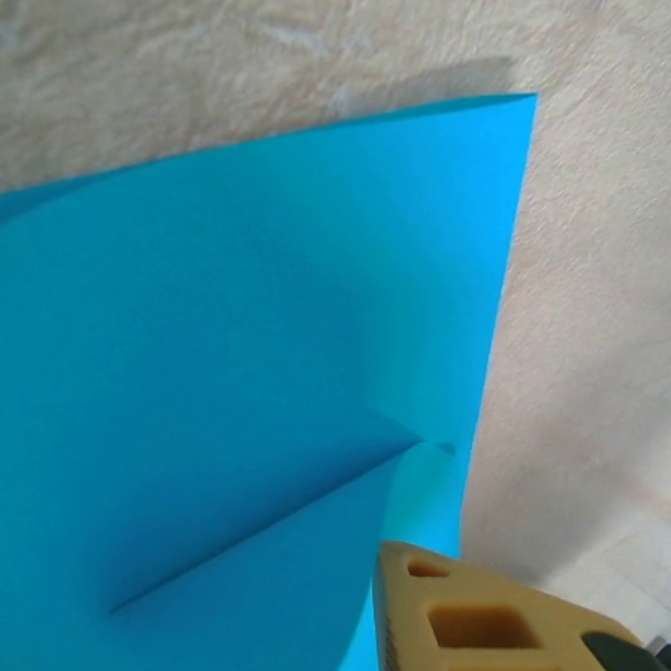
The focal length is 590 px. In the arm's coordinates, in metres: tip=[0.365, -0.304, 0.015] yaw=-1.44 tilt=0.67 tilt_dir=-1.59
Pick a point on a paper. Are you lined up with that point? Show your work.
Paper: at (159, 419)
Where the gripper would land, going straight down: (331, 561)
Error right in the image ≈ -0.024 m
Error up in the image ≈ 0.040 m
Image right, in the arm's axes = (cos(yaw), sin(yaw)) = (cos(-1.44), sin(-1.44)) = (0.130, -0.991)
Image up, in the arm's axes = (-sin(yaw), cos(yaw)) = (0.991, 0.130)
Move = error right · image right + error up · image up = -0.024 · (0.130, -0.991) + 0.040 · (0.991, 0.130) = (0.037, 0.029) m
Target = tip + move = (0.365, -0.304) + (0.037, 0.029) = (0.402, -0.275) m
Distance to move = √(0.037² + 0.029²) = 0.047 m
Lined up (within 0.02 m)? 0.047 ≥ 0.02, so no
